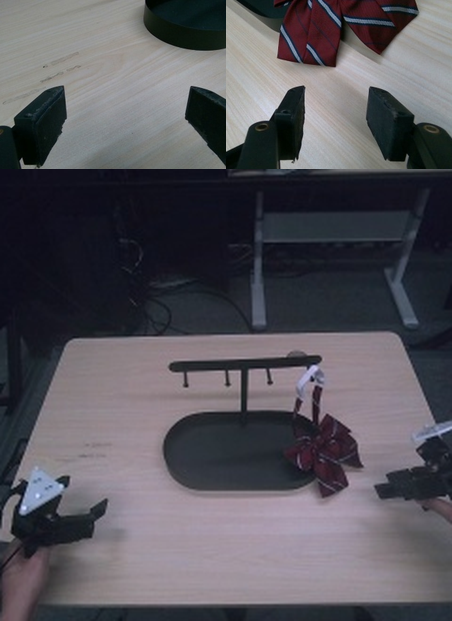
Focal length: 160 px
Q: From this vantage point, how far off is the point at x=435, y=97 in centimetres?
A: 14.2 cm
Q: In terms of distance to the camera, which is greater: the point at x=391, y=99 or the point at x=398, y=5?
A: The point at x=398, y=5
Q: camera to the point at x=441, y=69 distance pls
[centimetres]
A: 14.8 cm
